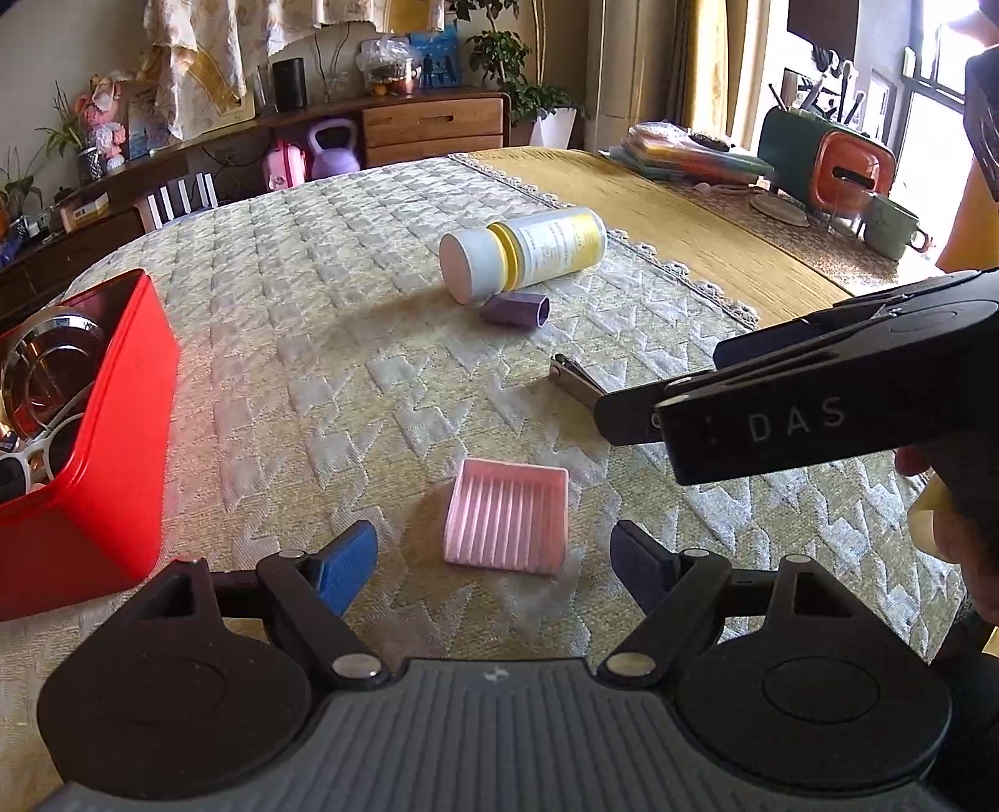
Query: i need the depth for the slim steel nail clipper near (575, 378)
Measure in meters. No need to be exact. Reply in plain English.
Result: The range from the camera to the slim steel nail clipper near (575, 378) is 0.22 m.
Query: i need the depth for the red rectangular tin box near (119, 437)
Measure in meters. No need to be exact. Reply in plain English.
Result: The range from the camera to the red rectangular tin box near (119, 437) is 0.15 m.
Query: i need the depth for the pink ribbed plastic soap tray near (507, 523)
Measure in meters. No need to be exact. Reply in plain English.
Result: The range from the camera to the pink ribbed plastic soap tray near (507, 523) is 0.17 m.
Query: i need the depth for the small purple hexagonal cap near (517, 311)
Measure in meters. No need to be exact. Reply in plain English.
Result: The range from the camera to the small purple hexagonal cap near (517, 311) is 0.26 m.
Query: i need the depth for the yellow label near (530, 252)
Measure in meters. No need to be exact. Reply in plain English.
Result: The range from the camera to the yellow label near (530, 252) is 0.27 m.
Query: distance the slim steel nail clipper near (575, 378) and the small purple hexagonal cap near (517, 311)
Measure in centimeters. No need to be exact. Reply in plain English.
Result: The distance of the slim steel nail clipper near (575, 378) from the small purple hexagonal cap near (517, 311) is about 6 cm.
